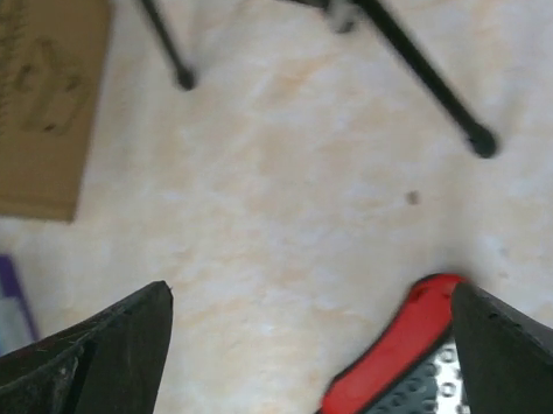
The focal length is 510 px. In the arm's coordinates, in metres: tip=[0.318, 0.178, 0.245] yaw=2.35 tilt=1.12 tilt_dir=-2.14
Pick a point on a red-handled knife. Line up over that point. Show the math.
Red-handled knife: pixel (417, 331)
Going straight down, the gripper lands at: (451, 310)
Gap right in the image ~ -0.019 m
Gap up in the image ~ -0.014 m
Image right, in the arm's axes = (cos(yaw), sin(yaw)) = (cos(2.35), sin(2.35)) = (-0.703, 0.711)
Image up, in the arm's axes = (-sin(yaw), cos(yaw)) = (-0.711, -0.703)
Move = gap right * image right + gap up * image up = -0.019 * (-0.703, 0.711) + (-0.014) * (-0.711, -0.703) = (0.023, -0.004) m
New position = tip + move = (0.318, 0.178) + (0.023, -0.004) = (0.341, 0.174) m
Distance to move = sqrt(0.023**2 + (-0.004)**2) = 0.023 m
Lined up before moving (within 0.02 m)? 0.023 >= 0.02, so no
